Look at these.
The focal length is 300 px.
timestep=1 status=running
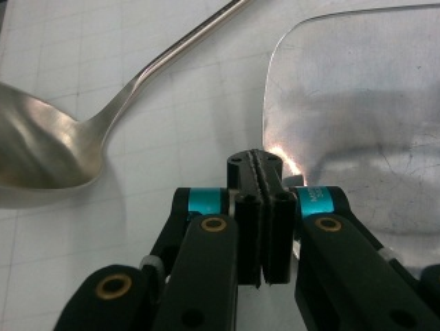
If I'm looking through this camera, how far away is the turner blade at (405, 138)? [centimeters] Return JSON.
{"answer_cm": 11.7}
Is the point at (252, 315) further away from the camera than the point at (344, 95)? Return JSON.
{"answer": false}
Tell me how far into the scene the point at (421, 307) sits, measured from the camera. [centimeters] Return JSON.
{"answer_cm": 4.7}
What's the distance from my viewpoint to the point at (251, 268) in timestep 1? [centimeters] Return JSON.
{"answer_cm": 8.0}
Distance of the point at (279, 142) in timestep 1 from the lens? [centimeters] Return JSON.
{"answer_cm": 12.3}
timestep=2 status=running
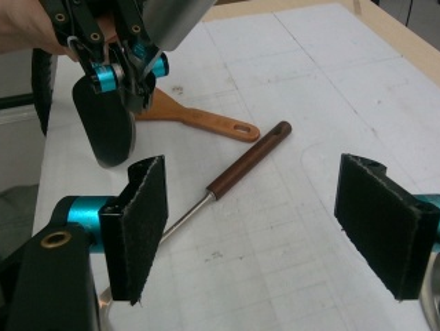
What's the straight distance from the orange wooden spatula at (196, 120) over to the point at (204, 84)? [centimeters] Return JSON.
{"answer_cm": 8.2}
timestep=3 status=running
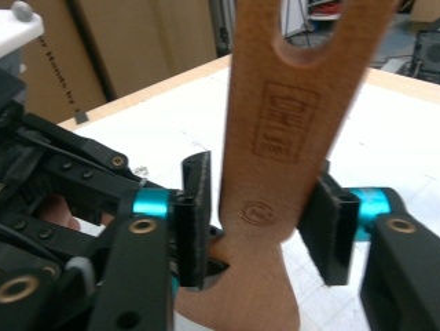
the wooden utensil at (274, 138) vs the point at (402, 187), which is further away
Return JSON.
{"answer": "point at (402, 187)"}
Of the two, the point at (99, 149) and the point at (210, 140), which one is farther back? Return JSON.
{"answer": "point at (210, 140)"}
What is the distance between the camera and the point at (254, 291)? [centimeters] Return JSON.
{"answer_cm": 11.9}
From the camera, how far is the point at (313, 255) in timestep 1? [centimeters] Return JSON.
{"answer_cm": 6.5}
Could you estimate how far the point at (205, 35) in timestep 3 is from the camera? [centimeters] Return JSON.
{"answer_cm": 193.0}
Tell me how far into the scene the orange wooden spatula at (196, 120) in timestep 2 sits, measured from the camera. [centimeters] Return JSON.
{"answer_cm": 35.4}
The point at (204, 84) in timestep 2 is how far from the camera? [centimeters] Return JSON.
{"answer_cm": 41.2}
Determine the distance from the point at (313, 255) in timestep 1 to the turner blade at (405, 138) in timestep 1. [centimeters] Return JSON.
{"answer_cm": 8.0}
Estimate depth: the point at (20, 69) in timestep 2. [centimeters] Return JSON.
{"answer_cm": 158.8}
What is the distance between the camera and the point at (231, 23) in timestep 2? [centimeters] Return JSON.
{"answer_cm": 51.8}
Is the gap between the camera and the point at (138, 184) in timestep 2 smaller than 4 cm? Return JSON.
{"answer": false}
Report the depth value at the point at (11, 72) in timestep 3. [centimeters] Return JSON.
{"answer_cm": 11.7}
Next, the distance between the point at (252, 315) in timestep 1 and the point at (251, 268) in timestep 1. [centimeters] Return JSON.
{"answer_cm": 3.0}
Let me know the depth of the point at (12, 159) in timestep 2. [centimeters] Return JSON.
{"answer_cm": 118.9}
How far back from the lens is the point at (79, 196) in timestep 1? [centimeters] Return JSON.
{"answer_cm": 12.6}
